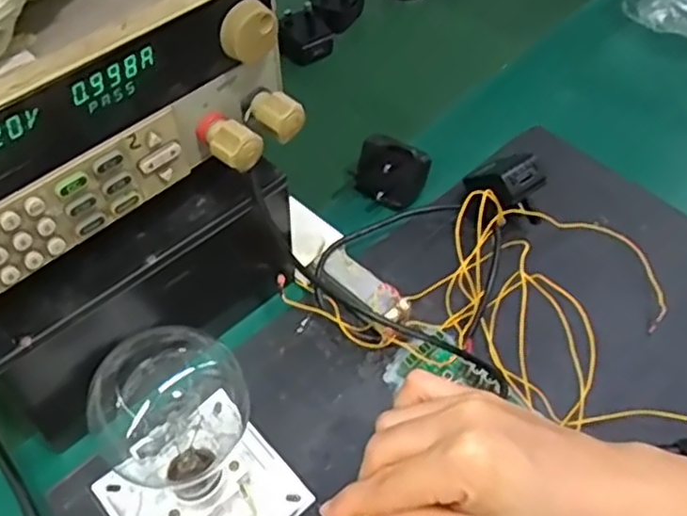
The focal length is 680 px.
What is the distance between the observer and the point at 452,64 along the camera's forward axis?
61.6 centimetres

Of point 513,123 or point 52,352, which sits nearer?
point 52,352

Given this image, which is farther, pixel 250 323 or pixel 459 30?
pixel 459 30

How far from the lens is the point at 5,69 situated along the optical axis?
27.6 cm

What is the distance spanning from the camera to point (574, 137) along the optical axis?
605 millimetres

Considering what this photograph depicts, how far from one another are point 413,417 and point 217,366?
87 millimetres

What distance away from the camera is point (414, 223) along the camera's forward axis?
1.612 feet

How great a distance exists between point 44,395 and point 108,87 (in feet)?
0.640

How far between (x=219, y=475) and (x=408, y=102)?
40.9 cm

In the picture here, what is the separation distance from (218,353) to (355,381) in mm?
142

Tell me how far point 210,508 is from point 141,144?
0.619 feet

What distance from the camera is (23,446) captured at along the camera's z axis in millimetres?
395

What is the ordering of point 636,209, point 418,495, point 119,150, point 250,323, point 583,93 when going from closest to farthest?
point 418,495
point 119,150
point 250,323
point 636,209
point 583,93

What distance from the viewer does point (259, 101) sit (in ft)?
1.163

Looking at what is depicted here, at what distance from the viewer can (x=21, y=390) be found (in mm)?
395

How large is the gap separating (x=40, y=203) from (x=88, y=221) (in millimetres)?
27

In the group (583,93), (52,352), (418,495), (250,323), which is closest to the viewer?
(418,495)

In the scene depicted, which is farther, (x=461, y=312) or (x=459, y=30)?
(x=459, y=30)

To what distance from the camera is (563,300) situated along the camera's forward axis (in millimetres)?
406

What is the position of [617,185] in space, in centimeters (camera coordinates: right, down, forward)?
(20.6, -5.5, 51.9)

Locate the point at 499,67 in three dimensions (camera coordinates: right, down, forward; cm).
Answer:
(13.7, -16.8, 60.0)

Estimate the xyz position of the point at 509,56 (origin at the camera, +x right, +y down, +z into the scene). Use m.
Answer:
(0.145, -0.176, 0.596)

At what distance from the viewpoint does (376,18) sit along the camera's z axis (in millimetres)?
635
